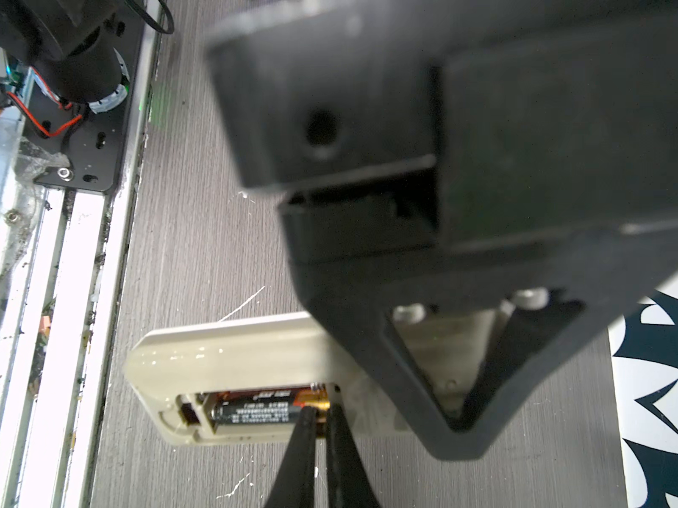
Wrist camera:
How far do the fingertips need to slide left or right to match up with the battery? (Unit: mm) Positive means right.
-21
How far forward until the jaws are level with the battery? (Unit: mm)
6
